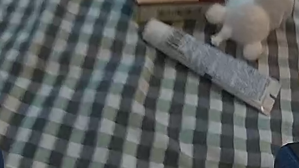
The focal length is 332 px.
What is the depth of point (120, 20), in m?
0.276
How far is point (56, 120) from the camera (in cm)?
22.2
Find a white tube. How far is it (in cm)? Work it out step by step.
Location: (210, 66)
Opposite edges: (146, 22), (275, 100)
Size in the image = sqrt((275 - 146)**2 + (100 - 22)**2) = 151 px
True size ~ 11.7 cm
Depth = focal length * true size / size in the image = 332 * 11.7 / 151 = 25.7 cm
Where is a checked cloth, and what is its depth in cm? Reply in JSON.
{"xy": [70, 90], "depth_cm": 23.7}
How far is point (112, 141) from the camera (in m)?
0.212
